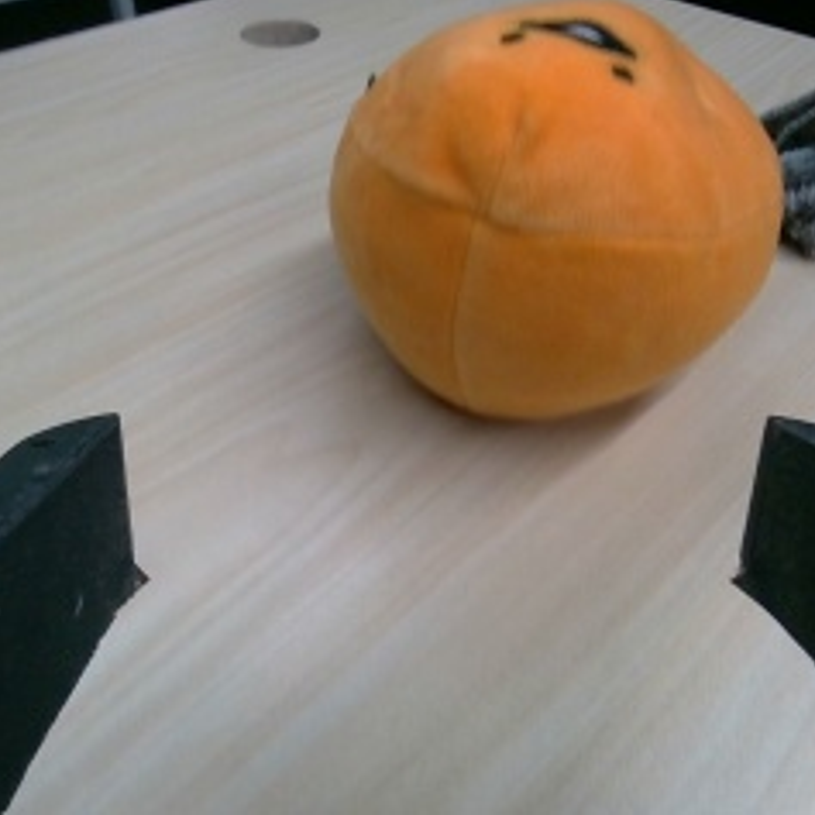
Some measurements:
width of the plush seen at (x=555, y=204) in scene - 109 millimeters
